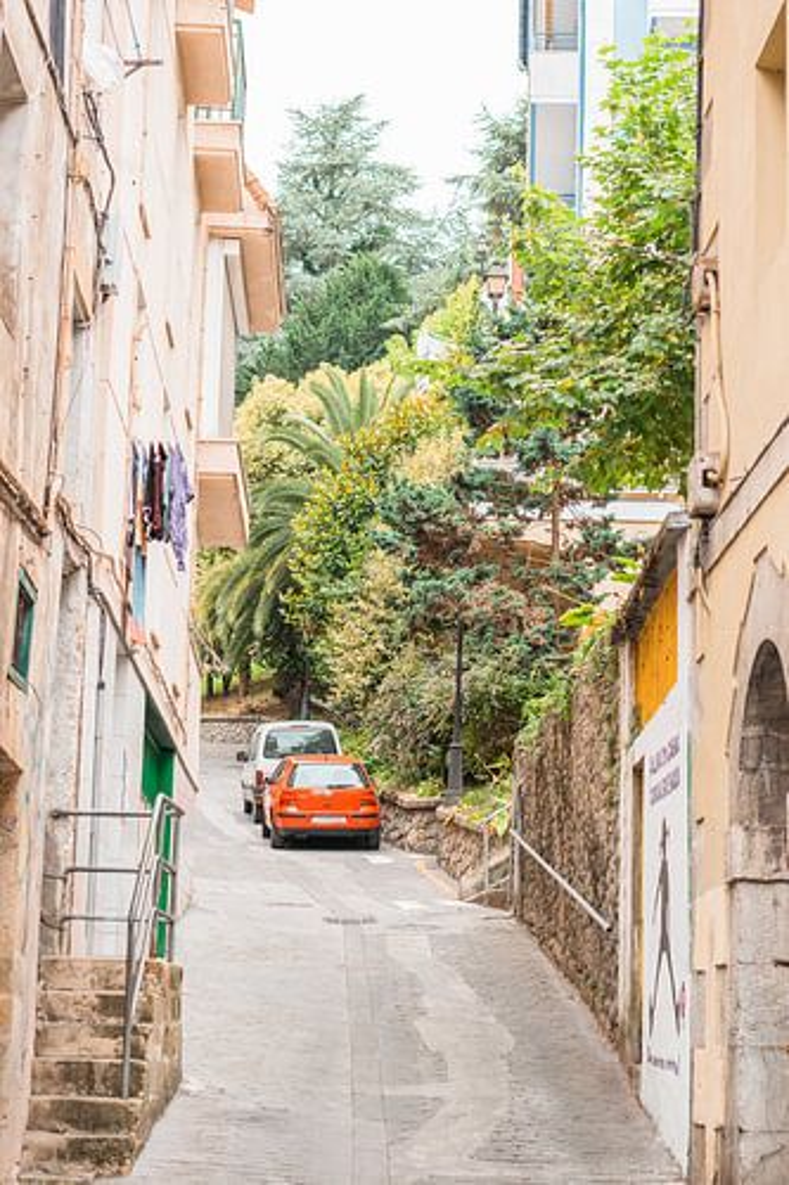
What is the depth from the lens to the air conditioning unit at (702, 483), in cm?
1168.0
